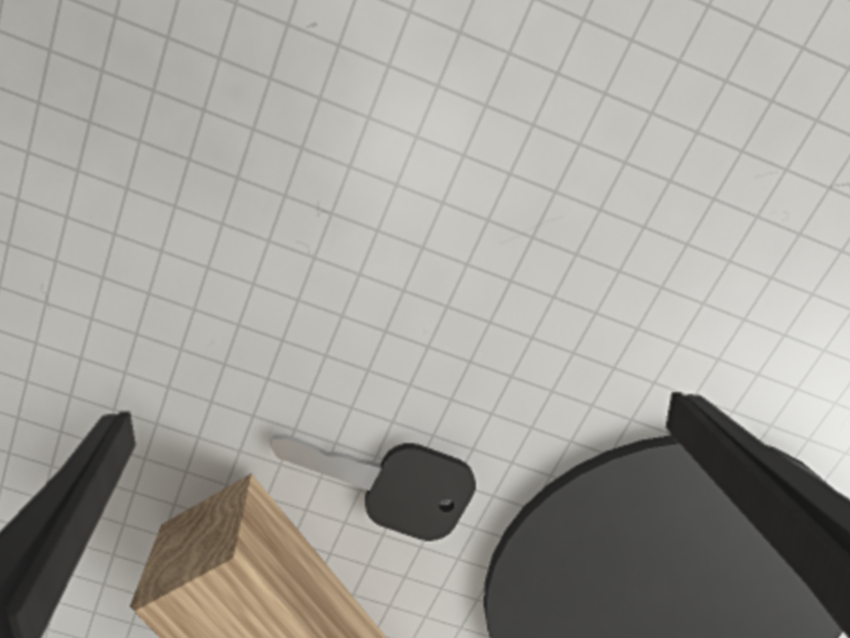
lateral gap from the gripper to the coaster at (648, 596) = 74mm right
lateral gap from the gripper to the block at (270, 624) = 25mm left
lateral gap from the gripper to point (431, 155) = 10mm right
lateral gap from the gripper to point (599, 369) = 53mm right
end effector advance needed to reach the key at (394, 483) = 42mm
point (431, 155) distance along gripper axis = 45mm
